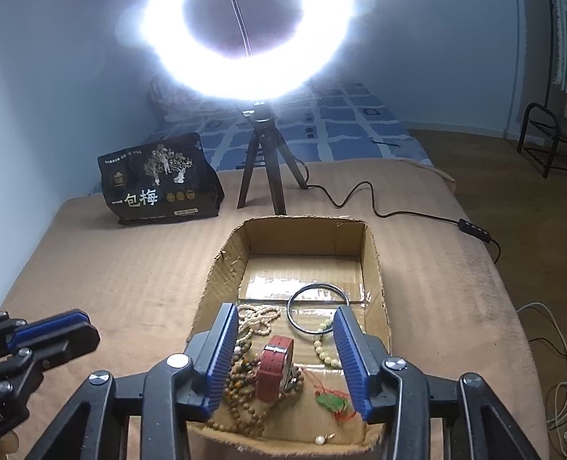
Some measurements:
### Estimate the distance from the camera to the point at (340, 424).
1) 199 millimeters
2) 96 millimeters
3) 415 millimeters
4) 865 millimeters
1

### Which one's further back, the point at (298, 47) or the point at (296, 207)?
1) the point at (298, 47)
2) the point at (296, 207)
2

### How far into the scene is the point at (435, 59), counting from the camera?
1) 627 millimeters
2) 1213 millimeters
2

